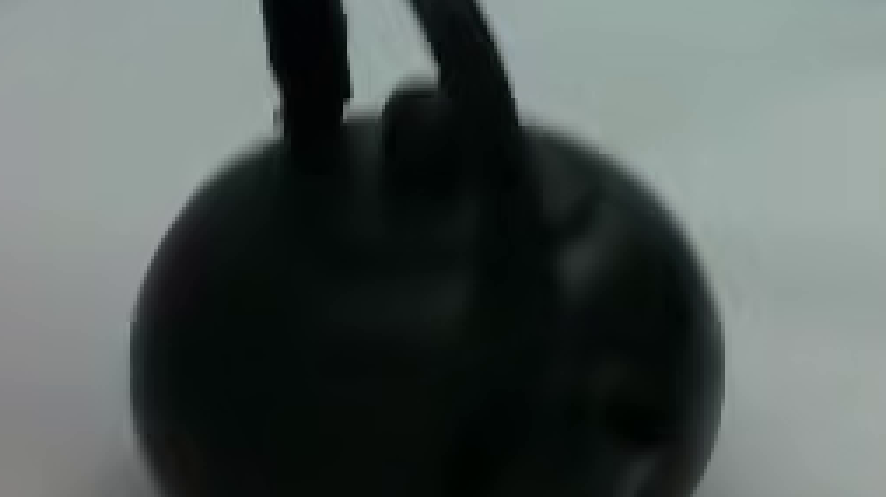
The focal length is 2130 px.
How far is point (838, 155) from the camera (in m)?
0.694
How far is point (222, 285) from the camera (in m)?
0.441
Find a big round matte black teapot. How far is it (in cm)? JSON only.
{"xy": [425, 330], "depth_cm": 42.4}
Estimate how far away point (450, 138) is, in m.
0.437
